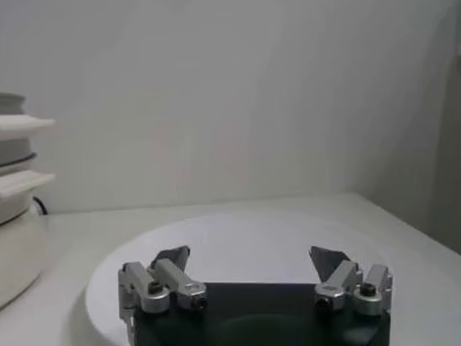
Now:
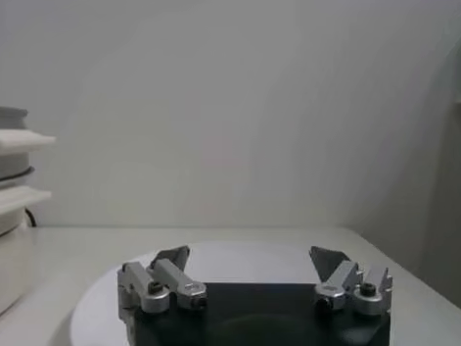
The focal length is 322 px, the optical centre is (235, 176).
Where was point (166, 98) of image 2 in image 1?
[161, 75]
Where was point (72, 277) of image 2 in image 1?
[86, 256]
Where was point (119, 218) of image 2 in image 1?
[127, 198]
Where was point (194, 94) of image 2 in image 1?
[189, 68]
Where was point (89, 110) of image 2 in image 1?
[86, 93]
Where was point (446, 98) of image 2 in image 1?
[448, 51]
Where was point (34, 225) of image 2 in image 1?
[45, 213]
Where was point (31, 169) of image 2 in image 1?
[34, 154]
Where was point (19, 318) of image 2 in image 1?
[38, 296]
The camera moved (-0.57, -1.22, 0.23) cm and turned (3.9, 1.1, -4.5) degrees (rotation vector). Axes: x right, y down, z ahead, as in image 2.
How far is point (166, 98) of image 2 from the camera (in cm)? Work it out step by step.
Match in image 1: (161, 75)
Lens distortion: small
Corrected for the turn = (161, 75) rotated by (-3.9, -1.1, 4.5) degrees = (163, 93)
Parallax in y = 93 - 98 = -5 px, too small to triangulate
Depth ≈ 61.5 cm
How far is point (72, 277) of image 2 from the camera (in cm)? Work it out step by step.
Match in image 1: (86, 256)
Lens distortion: small
Corrected for the turn = (86, 256) rotated by (-3.9, -1.1, 4.5) degrees = (69, 268)
Parallax in y = 268 - 277 = -9 px, too small to triangulate
Depth ≈ 43.3 cm
